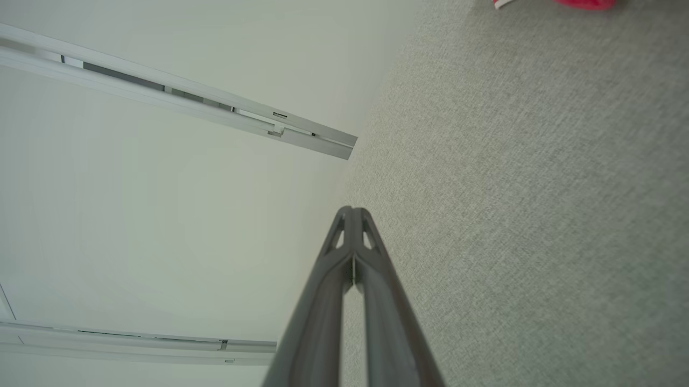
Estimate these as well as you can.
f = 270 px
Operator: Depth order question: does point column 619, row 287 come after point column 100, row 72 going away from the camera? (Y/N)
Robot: N.
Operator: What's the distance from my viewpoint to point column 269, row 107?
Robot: 610 millimeters.
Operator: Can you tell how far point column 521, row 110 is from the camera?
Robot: 151 millimeters.
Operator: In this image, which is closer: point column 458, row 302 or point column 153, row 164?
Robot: Point column 458, row 302.
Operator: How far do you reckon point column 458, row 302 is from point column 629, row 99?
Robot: 132 millimeters.
